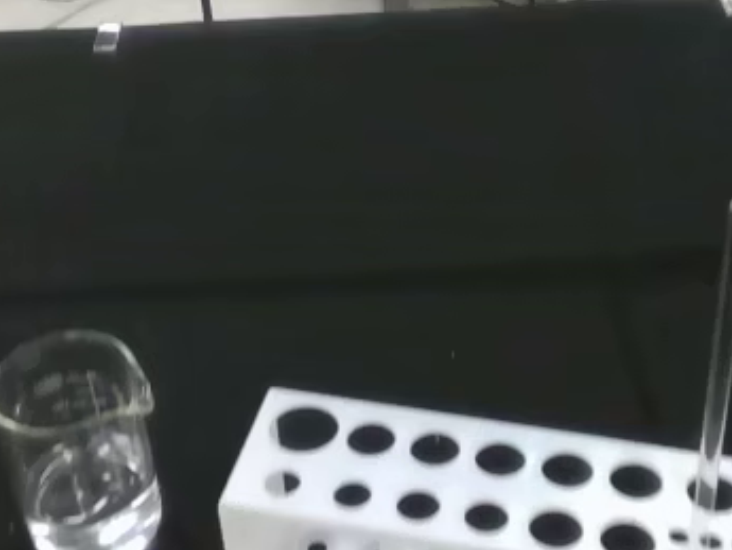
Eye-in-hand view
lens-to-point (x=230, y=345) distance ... 29.5 in
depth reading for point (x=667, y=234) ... 32.0 in
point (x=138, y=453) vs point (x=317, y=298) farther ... Point (x=317, y=298)
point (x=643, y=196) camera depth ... 33.3 in
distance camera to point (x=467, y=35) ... 40.2 in
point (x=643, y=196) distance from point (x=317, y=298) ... 9.0 in
